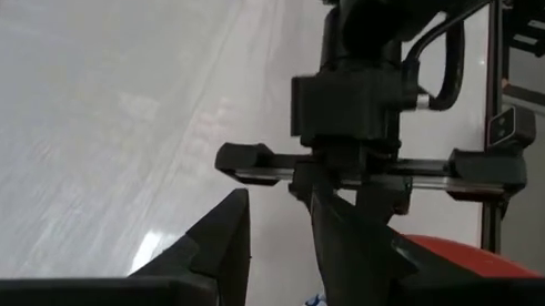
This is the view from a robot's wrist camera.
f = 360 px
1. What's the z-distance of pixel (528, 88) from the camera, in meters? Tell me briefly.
Measured from the camera, pixel (528, 88) is 1.643 m away.
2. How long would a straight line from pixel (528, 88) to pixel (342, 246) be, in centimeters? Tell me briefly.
The Euclidean distance from pixel (528, 88) to pixel (342, 246) measures 194.0 cm.
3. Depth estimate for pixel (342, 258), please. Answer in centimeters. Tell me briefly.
Measured from the camera, pixel (342, 258) is 8.2 cm away.
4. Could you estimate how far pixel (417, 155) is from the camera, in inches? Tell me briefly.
Pixel (417, 155) has a depth from the camera of 17.6 in.
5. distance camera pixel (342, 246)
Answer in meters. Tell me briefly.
Pixel (342, 246) has a depth from the camera of 0.081 m.
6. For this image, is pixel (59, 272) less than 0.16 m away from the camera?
no
